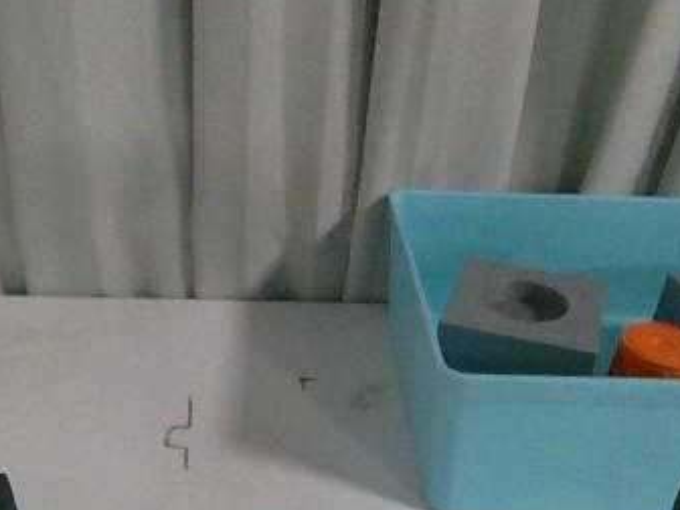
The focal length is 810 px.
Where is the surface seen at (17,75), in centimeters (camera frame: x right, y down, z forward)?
(-21.6, -12.0, 53.1)

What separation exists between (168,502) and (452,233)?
29.5cm

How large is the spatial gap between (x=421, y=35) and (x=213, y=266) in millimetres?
233

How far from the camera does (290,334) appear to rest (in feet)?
2.008

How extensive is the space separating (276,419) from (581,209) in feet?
0.914

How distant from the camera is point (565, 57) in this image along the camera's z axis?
58.7cm

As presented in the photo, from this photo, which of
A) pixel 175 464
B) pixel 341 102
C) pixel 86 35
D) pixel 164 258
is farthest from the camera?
pixel 164 258

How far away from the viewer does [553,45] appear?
581 millimetres

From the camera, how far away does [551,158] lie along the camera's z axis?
2.057ft

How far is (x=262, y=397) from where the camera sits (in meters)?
0.543

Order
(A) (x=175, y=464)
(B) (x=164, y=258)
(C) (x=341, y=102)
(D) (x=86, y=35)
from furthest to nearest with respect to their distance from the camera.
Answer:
(B) (x=164, y=258), (C) (x=341, y=102), (D) (x=86, y=35), (A) (x=175, y=464)

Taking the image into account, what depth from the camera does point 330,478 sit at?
0.479 metres

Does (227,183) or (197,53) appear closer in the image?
(197,53)

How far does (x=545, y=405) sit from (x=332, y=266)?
26.3cm

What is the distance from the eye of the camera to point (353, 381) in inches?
22.22

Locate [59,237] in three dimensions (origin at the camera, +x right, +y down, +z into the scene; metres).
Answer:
(-0.215, -0.014, 0.604)

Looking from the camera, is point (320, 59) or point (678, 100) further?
point (678, 100)

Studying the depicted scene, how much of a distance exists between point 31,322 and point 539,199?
396 millimetres

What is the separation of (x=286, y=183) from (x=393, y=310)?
122mm

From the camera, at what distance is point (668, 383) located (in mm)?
411

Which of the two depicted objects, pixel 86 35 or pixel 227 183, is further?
pixel 227 183

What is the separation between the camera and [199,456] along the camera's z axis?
1.595 feet

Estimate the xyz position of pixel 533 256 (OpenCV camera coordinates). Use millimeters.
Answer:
(146, 2, 636)
